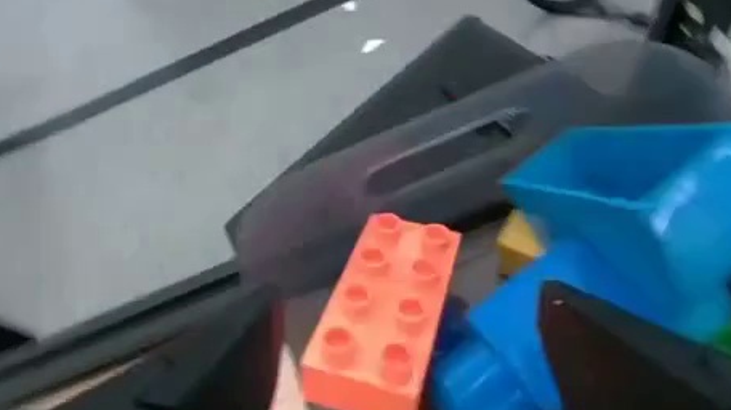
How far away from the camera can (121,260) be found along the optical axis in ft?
4.32

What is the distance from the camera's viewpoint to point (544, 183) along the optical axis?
0.16 meters

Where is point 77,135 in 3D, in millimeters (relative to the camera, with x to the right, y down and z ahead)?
(-868, -210, 1547)

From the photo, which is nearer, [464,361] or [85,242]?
[464,361]

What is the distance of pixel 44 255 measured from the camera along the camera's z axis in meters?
1.38

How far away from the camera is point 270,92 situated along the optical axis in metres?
1.43

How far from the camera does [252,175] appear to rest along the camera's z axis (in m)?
1.32

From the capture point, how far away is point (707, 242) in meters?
0.11

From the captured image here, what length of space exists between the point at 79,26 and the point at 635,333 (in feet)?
6.86

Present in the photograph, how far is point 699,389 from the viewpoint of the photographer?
2.45 inches

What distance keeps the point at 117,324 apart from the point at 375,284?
0.14 meters

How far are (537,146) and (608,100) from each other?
2.6 cm

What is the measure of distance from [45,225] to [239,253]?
153.9cm

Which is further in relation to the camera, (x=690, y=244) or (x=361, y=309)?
(x=361, y=309)

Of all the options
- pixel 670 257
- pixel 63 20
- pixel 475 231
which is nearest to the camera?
pixel 670 257

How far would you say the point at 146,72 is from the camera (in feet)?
5.22

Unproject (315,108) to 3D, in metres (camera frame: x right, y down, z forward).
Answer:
(-0.133, -0.254, 1.366)

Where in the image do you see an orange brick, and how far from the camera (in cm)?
(379, 314), 13.6 cm
